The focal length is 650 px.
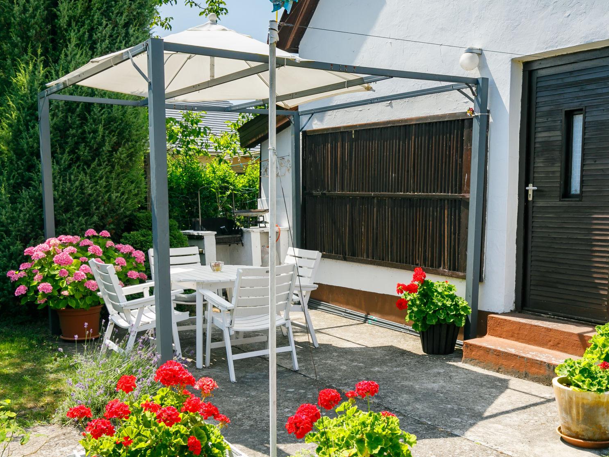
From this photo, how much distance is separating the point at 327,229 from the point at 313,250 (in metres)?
0.89

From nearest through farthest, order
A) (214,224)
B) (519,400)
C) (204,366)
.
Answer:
(519,400)
(204,366)
(214,224)

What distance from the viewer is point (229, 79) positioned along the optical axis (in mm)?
6104

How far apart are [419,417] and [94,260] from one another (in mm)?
3469

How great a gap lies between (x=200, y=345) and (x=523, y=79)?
4056 mm

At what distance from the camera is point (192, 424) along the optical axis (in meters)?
2.82

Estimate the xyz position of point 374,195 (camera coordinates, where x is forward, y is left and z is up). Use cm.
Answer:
(805, -88, 41)

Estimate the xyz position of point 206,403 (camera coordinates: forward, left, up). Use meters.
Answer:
(2.88, 0.44, -0.79)

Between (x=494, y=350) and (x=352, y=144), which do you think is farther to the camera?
(x=352, y=144)

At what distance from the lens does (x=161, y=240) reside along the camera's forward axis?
4928mm

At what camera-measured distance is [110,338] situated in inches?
281

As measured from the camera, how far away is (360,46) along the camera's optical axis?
27.8 feet

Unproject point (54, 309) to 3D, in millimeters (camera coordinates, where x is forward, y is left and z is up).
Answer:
(7323, 2791, -915)

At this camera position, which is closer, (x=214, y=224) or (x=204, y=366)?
(x=204, y=366)

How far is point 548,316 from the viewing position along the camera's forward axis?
6177mm

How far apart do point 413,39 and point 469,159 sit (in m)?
1.83

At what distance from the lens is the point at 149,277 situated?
8.57 metres

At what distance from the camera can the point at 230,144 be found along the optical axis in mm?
15315

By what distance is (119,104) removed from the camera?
7.99 meters

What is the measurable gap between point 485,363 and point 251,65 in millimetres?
3661

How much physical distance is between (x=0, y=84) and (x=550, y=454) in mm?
7528

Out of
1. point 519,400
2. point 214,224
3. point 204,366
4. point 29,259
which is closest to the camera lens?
point 519,400

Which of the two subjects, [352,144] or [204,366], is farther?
[352,144]
